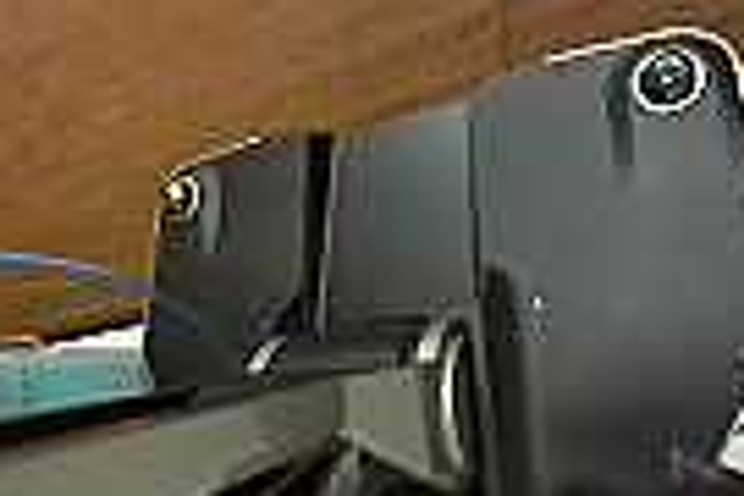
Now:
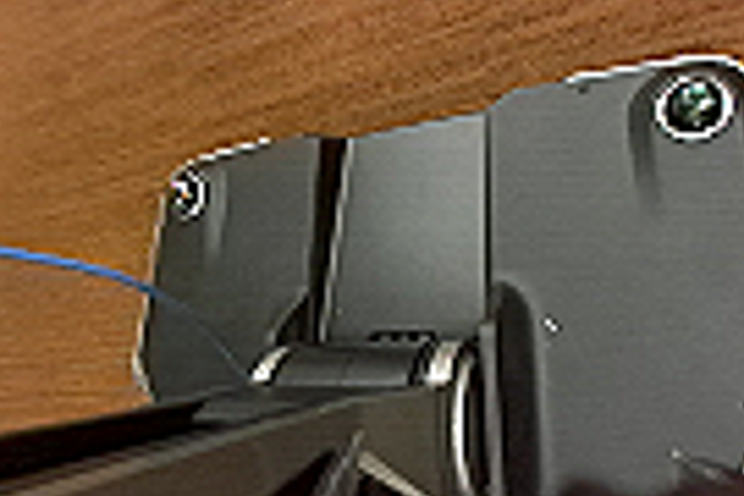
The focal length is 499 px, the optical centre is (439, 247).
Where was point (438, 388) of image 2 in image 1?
[426, 366]
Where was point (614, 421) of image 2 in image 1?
[603, 390]
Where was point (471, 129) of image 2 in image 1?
[455, 116]
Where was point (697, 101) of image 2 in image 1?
[670, 74]
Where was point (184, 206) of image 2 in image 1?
[178, 207]
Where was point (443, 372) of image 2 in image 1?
[432, 350]
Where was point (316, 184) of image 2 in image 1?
[306, 179]
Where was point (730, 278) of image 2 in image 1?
[710, 245]
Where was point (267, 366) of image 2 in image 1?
[261, 357]
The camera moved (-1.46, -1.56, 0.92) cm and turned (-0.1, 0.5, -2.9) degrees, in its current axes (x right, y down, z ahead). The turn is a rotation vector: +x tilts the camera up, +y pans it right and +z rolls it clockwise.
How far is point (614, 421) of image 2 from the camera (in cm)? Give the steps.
Same point in image 1: (603, 390)
Lens distortion: small
Corrected for the turn = (603, 390) rotated by (0.1, -0.5, 2.9) degrees = (591, 397)
Parallax in y = 397 - 421 = -24 px
Pixels from centre = 397 - 247 = 150 px
Depth = (focal length * move down - pixels from centre * move ahead) / parallax = (499 * (-1.56) - 150 * 0.92) / (-24) = (-778.44 - 138) / (-24) = -916.44 / (-24) = 38.2 cm
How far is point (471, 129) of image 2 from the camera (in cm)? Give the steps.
Same point in image 1: (455, 116)
Lens distortion: small
Corrected for the turn = (455, 116) rotated by (0.1, -0.5, 2.9) degrees = (457, 116)
Parallax in x = 457 - 471 = -14 px
Pixels from centre = 457 - 439 = 18 px
Depth = (focal length * move right - pixels from centre * move ahead) / parallax = (499 * (-1.46) - 18 * 0.92) / (-14) = (-728.54 - 16.56) / (-14) = -745.1 / (-14) = 53.2 cm
